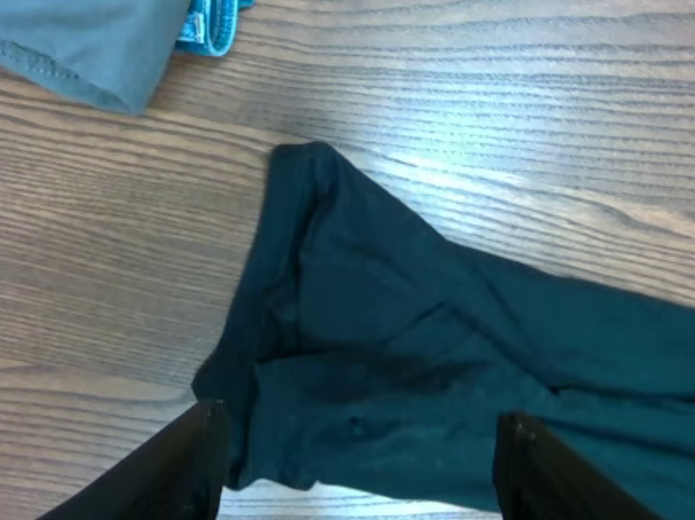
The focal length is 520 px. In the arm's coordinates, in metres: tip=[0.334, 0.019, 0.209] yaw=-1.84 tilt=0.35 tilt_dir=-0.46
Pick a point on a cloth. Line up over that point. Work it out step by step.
Cloth: at (402, 336)
Where the gripper would land: (341, 260)
Offset right in the image ~ 0.036 m
Offset up in the image ~ -0.045 m
Image right, in the arm's axes = (cos(yaw), sin(yaw)) = (cos(-1.84), sin(-1.84)) = (-0.266, -0.964)
Image up, in the arm's axes = (-sin(yaw), cos(yaw)) = (0.964, -0.266)
Move = offset right * image right + offset up * image up = 0.036 * (-0.266, -0.964) + (-0.045) * (0.964, -0.266) = (-0.053, -0.023) m
Target = tip + move = (0.334, 0.019) + (-0.053, -0.023) = (0.281, -0.004) m
Distance to move = sqrt((-0.053)**2 + (-0.023)**2) = 0.058 m
Lined up already (within 0.02 m)? 0.058 >= 0.02, so no
